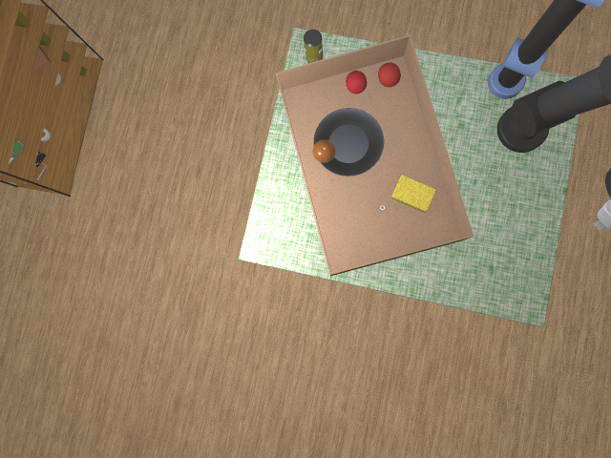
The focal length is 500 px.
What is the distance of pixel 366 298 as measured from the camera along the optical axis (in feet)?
7.09

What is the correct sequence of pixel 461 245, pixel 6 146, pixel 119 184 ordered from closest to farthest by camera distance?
pixel 461 245, pixel 6 146, pixel 119 184

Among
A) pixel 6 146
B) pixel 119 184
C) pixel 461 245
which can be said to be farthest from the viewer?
pixel 119 184

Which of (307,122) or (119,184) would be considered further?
(119,184)

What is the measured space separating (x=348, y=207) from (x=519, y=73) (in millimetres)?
598

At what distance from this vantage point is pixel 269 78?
2319mm

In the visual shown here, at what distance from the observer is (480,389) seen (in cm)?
208.2

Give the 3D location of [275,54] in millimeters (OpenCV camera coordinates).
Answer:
(-142, -821, 2332)

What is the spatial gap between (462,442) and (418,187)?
4.025 feet

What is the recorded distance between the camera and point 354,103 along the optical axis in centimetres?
151.9

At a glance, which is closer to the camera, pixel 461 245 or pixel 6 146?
pixel 461 245

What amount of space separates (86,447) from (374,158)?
70.45 inches

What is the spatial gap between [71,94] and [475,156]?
175.9 centimetres

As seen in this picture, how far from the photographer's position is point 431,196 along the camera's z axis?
4.721ft

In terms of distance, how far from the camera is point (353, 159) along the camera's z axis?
4.899 feet

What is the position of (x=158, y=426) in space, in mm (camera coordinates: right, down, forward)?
(-638, 859, 2157)

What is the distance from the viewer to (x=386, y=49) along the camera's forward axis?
4.759 ft

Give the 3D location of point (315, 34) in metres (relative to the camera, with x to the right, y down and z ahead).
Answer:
(0.029, -0.556, 1.417)

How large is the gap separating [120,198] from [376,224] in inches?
53.47

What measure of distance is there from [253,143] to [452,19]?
1.09 m

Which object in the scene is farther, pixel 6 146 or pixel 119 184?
pixel 119 184

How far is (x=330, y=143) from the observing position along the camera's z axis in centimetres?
143.4

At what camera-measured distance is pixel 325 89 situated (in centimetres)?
153.1
